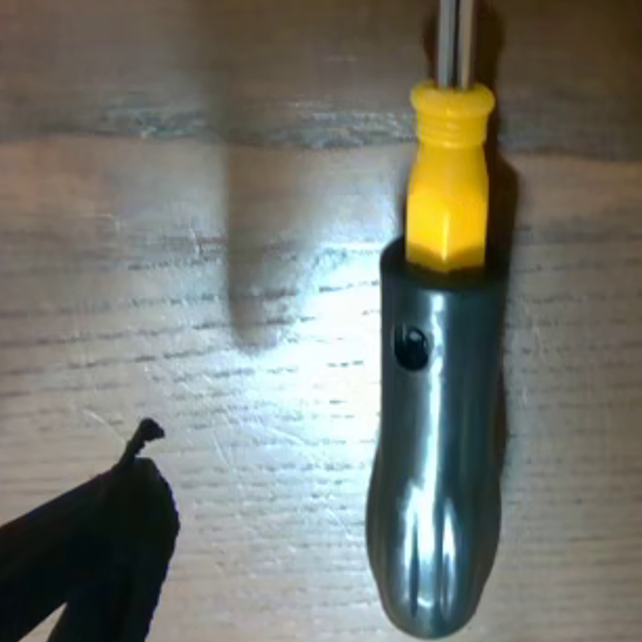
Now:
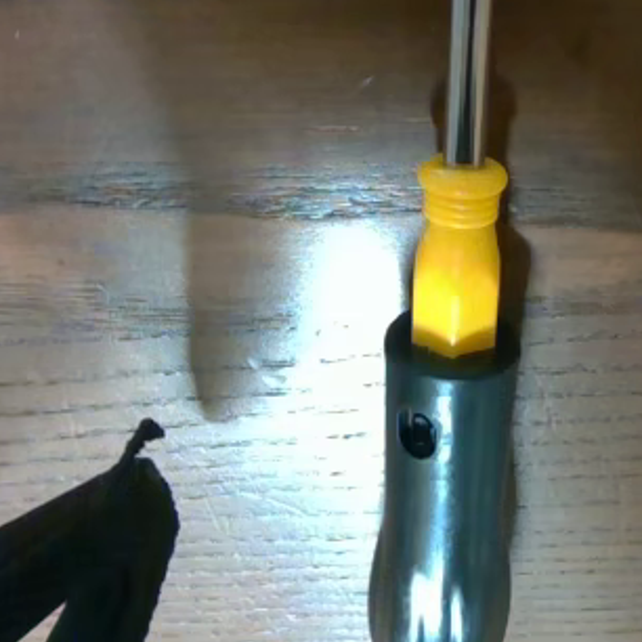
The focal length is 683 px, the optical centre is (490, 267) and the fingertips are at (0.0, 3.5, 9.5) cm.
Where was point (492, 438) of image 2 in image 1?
[483, 357]
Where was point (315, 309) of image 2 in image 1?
[315, 237]
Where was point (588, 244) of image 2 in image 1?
[573, 173]
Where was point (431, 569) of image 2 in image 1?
[424, 483]
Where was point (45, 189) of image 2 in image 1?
[58, 119]
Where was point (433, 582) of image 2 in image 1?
[426, 498]
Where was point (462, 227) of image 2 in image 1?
[452, 146]
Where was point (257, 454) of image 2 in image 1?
[259, 382]
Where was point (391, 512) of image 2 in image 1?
[386, 430]
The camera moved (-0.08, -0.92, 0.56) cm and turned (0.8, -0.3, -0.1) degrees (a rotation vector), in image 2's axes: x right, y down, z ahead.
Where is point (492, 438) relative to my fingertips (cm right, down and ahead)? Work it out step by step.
Same point in image 1: (483, 357)
Lens distortion: small
Corrected for the turn = (483, 357) rotated by (-0.8, 0.3, 0.1) degrees = (486, 367)
Disparity in y = 367 - 438 = -71 px
Pixels from centre = 367 - 267 = 100 px
Depth = (focal length × move down - pixels from centre × move ahead) / disparity = (683 × (-0.92) - 100 × 0.56) / (-71) = (-628.36 - 56) / (-71) = -684.36 / (-71) = 9.6 cm
Right of the camera = (x - centre x) × depth / focal length = (492 - 490) × 9.6 / 683 = 0.0 cm
Down from the camera = (y - centre y) × depth / focal length = (438 - 267) × 9.6 / 683 = 2.4 cm
From the fingertips = (right, down, depth) - fingertips = (0.0, 2.4, 9.6) - (0.0, 3.5, 9.5) = (0.0, -1.1, 0.1) cm
Is that point where the fingertips would close? maybe
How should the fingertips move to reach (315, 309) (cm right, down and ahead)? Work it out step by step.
Same point in image 1: (315, 237)
Lens distortion: small
Corrected for the turn = (315, 237) rotated by (-0.8, 0.3, 0.1) degrees = (319, 246)
Disparity in y = 246 - 309 = -63 px
Pixels from centre = 246 - 267 = -21 px
Depth = (focal length × move down - pixels from centre × move ahead) / disparity = (683 × (-0.92) - (-21) × 0.56) / (-63) = (-628.36 - (-11.76)) / (-63) = -616.6 / (-63) = 9.8 cm
Right of the camera = (x - centre x) × depth / focal length = (315 - 490) × 9.8 / 683 = -2.5 cm
Down from the camera = (y - centre y) × depth / focal length = (309 - 267) × 9.8 / 683 = 0.6 cm
From the fingertips = (right, down, depth) - fingertips = (-2.5, 0.6, 9.8) - (0.0, 3.5, 9.5) = (-2.5, -2.9, 0.3) cm
Is that point where the fingertips would close? no
